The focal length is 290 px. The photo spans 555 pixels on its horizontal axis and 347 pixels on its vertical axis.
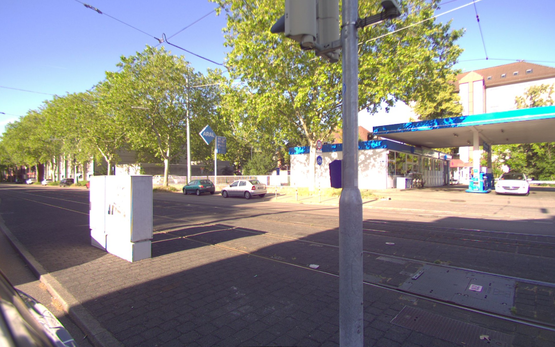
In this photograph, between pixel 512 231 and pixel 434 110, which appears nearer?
pixel 512 231

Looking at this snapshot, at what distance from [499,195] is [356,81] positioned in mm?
22027

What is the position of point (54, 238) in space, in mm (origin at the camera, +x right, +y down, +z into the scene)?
(-5089, 1487, 6718)

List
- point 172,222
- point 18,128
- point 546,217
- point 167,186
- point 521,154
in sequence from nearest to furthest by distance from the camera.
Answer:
point 172,222
point 546,217
point 167,186
point 521,154
point 18,128

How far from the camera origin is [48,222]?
9156 mm

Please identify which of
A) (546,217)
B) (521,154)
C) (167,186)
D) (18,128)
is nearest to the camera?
(546,217)

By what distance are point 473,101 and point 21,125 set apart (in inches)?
3499

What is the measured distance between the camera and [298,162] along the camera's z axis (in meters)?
28.4

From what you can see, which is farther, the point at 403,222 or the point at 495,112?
the point at 495,112

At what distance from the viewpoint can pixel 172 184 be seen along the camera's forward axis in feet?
120

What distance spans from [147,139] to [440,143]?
3218 centimetres

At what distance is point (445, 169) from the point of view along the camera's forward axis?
41.8m

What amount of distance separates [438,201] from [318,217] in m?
9.93

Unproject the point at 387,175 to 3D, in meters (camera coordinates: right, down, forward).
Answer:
(9.02, 0.26, 22.84)

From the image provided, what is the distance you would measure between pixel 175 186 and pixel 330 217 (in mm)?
29809

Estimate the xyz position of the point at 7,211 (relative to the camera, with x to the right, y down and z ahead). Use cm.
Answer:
(-1207, 170, 1310)

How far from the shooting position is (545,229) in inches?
293

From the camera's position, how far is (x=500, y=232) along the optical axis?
677 cm

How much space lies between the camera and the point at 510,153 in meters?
44.0

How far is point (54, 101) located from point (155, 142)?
102 ft

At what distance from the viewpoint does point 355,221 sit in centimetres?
888

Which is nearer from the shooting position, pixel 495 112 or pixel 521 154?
pixel 495 112

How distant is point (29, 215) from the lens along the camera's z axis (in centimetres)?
1116
